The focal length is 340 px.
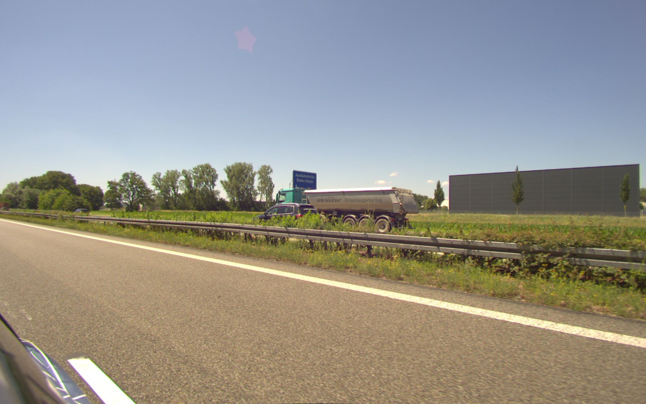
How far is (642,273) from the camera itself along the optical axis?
5.22 m

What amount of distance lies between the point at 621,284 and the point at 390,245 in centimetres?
421

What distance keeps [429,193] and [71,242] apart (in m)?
18.4

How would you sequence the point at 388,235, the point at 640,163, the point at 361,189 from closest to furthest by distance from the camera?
the point at 388,235, the point at 361,189, the point at 640,163

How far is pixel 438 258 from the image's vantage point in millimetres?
8145

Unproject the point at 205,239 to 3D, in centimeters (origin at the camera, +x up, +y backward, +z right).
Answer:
(-142, -1268, -426)

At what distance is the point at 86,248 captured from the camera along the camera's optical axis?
40.1 ft

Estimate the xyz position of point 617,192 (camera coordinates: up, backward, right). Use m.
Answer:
(1.53, -59.84, 53.38)

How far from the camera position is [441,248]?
24.3 feet

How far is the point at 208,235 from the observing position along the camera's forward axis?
46.3ft

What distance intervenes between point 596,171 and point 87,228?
77.7 metres

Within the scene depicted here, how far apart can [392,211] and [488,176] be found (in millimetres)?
62004

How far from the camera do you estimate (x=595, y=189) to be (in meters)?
61.9

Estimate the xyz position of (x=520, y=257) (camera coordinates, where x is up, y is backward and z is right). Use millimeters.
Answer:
(-1054, -6396, 3858)

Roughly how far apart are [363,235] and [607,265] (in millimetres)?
4785

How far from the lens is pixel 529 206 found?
6873 cm

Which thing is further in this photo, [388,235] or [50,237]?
[50,237]

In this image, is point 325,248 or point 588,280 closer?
point 588,280

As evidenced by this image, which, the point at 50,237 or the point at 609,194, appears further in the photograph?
the point at 609,194

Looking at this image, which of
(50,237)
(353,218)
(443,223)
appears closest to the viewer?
(443,223)

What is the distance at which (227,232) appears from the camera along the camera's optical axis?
12.9 meters

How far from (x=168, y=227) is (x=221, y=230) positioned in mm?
4434

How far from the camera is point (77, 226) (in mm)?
24724
